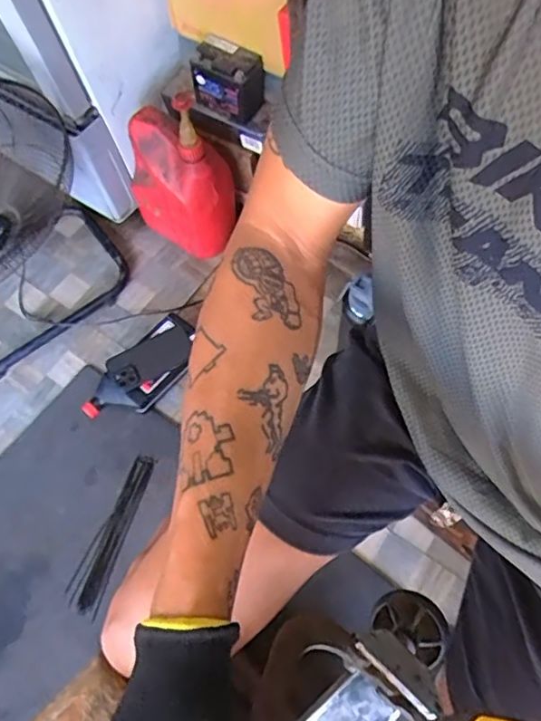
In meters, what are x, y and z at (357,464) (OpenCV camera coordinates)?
(0.082, 0.097, 0.532)

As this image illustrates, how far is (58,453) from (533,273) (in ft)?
3.418

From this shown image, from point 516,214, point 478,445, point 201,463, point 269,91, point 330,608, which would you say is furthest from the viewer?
point 269,91

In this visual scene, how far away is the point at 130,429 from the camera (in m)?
1.125

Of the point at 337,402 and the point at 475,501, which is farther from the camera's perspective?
the point at 337,402

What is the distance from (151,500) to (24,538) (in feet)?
0.760

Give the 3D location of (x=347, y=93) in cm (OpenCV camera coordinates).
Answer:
(4.0, -13.8, 28.5)

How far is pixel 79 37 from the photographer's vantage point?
910mm

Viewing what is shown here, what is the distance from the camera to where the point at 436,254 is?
34.1cm

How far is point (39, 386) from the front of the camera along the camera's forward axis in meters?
1.189

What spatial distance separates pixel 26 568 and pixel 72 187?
718 mm

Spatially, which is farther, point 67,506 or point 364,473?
point 67,506

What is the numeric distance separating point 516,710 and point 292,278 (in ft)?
1.273

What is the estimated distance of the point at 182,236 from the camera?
118.5 centimetres

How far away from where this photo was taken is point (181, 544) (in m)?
0.301

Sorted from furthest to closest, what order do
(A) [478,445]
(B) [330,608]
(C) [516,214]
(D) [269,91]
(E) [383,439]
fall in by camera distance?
(D) [269,91] > (B) [330,608] > (E) [383,439] > (A) [478,445] > (C) [516,214]

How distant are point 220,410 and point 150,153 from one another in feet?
2.664

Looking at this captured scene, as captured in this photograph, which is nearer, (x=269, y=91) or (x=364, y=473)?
(x=364, y=473)

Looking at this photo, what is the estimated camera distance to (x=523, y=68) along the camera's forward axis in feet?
0.733

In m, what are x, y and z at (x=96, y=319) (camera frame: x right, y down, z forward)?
(-0.373, -0.089, 1.222)

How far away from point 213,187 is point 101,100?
253mm

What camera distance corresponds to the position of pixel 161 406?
1.138m

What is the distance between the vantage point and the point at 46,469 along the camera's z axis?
1119 millimetres
